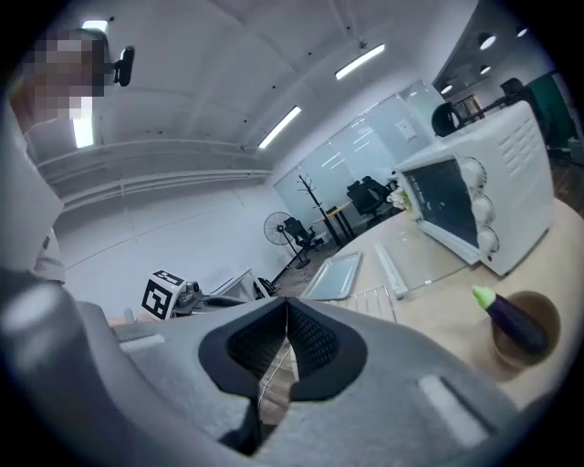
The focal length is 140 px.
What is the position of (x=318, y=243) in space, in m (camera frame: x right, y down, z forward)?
(0.880, 0.398, 3.745)

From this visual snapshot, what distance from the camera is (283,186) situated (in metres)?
4.283

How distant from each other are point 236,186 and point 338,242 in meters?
2.957

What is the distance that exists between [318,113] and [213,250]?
428.2 centimetres

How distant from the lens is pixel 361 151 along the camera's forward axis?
2.945 metres

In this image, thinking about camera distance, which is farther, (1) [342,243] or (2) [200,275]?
(1) [342,243]

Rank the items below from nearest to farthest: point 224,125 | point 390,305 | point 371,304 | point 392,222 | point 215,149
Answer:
1. point 390,305
2. point 371,304
3. point 392,222
4. point 224,125
5. point 215,149

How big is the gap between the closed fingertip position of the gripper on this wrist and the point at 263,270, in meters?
3.137

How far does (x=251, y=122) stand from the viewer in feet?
9.674

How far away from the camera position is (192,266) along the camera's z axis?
80.24 inches

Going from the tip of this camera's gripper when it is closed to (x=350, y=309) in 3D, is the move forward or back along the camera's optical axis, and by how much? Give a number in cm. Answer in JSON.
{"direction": "forward", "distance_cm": 23.4}

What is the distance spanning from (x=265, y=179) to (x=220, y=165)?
1698 mm

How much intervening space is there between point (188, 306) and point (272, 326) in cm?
18.4

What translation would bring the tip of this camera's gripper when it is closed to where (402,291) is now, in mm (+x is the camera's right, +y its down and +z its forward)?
(256, 80, 124)

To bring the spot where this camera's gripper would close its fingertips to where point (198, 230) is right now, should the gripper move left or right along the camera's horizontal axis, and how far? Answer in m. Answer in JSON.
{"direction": "left", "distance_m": 1.688}

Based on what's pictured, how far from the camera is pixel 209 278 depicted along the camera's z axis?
2.170 m

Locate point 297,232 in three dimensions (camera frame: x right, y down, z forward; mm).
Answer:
(253, 63, 3512)

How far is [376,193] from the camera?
9.221ft

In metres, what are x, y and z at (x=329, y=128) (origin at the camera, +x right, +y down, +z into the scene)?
(1.134, -2.695, 3.089)

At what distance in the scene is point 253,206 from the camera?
11.969 ft

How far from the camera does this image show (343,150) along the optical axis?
10.318ft

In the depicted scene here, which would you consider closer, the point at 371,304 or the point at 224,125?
the point at 371,304

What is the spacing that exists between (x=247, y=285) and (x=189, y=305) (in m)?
2.634

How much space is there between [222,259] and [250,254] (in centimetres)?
66.5

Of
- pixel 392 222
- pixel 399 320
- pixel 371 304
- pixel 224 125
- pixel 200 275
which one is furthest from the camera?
pixel 224 125

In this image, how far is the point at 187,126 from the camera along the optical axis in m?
1.971

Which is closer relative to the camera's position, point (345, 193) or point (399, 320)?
point (399, 320)
